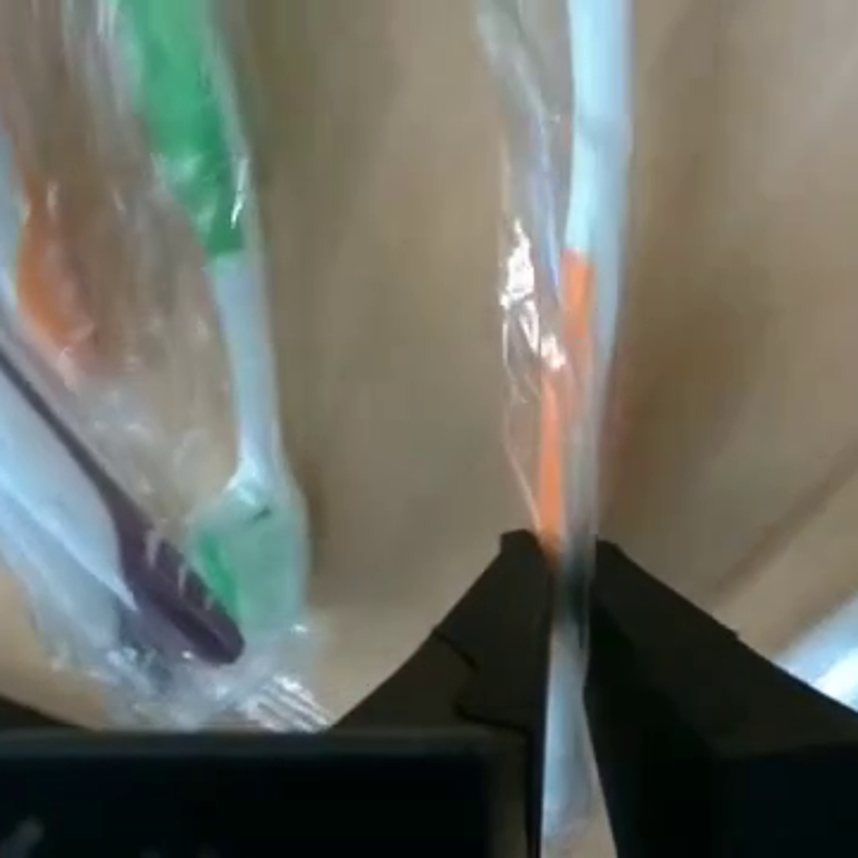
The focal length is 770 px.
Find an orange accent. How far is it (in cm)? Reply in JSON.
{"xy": [51, 308], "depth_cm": 10.0}
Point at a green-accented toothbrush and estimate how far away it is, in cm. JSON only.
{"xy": [249, 539], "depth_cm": 11.3}
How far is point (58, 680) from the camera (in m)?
0.148
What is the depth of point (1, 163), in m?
0.091
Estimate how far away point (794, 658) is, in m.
0.119
